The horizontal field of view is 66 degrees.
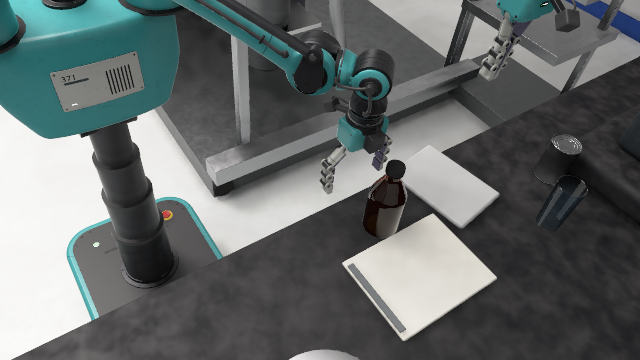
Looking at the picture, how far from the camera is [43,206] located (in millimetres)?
2162

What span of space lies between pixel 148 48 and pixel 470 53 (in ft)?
8.751

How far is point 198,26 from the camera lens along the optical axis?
9.819 feet

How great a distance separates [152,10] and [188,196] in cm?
133.8

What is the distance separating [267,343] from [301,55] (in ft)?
1.681

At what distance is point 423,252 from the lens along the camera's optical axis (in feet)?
3.432

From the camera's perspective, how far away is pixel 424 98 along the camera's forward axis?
104.87 inches

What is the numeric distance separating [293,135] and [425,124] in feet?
2.833

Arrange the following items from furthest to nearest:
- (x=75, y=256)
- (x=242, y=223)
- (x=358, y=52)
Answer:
1. (x=358, y=52)
2. (x=242, y=223)
3. (x=75, y=256)

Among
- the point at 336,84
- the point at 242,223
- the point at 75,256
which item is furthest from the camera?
the point at 242,223

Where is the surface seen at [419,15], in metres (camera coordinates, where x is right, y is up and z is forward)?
(0.724, 1.197, 3.568)

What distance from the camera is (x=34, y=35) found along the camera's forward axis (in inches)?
36.70

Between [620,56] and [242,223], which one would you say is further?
[620,56]

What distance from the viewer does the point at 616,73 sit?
159.3 cm

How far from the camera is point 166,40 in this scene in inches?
43.33

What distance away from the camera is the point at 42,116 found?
1.040 metres

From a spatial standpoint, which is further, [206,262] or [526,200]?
[206,262]

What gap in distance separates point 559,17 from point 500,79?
2.315m

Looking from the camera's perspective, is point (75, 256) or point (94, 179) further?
point (94, 179)

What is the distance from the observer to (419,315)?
946 millimetres

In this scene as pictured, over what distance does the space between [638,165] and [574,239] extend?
0.263 m

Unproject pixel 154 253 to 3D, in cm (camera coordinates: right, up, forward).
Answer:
(-53.6, -23.8, 158.8)

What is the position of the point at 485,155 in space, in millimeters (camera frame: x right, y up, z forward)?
(431, 64, 1278)
